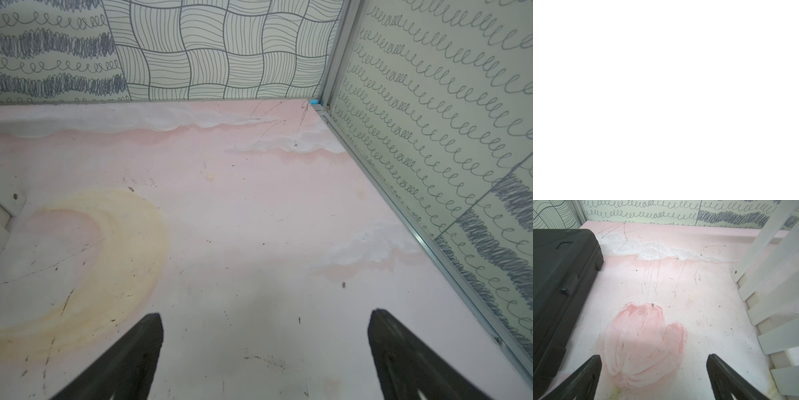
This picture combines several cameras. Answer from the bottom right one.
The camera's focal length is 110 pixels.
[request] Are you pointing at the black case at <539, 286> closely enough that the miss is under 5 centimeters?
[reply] no
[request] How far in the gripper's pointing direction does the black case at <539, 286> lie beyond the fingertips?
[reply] about 5 centimeters
